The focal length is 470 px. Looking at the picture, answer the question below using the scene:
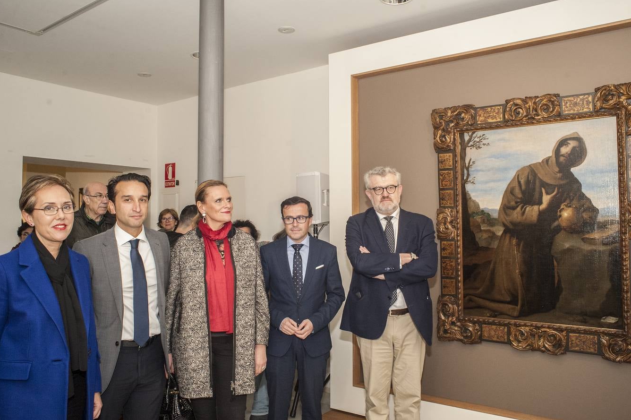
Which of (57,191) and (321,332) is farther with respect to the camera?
(321,332)

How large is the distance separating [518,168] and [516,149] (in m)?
0.16

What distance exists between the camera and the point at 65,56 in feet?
17.4

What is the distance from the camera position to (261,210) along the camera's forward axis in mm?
6161

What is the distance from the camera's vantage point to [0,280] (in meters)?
1.91

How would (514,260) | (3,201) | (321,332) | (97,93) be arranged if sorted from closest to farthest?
(321,332), (514,260), (3,201), (97,93)

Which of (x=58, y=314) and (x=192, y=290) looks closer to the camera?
(x=58, y=314)

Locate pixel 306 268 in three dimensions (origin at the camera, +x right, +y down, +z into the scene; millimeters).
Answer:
(-63, 400, 3228)

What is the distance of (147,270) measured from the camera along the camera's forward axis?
252cm

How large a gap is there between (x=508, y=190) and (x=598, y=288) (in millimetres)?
977

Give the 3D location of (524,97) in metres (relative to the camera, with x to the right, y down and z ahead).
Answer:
(1.68, -0.90, 3.78)

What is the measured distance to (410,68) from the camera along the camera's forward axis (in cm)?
428

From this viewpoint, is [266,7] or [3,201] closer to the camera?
[266,7]

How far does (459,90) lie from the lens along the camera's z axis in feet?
13.3

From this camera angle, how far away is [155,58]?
5.39 metres

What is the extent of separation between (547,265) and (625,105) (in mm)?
1286

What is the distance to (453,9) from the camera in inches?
164

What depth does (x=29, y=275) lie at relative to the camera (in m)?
1.96

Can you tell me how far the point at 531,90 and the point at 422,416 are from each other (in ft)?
9.41

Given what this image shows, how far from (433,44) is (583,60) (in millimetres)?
1182

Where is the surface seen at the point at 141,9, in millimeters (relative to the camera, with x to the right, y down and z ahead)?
(-1537, -1778, 4166)

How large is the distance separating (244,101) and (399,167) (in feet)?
9.56

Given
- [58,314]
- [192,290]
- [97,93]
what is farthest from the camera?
[97,93]
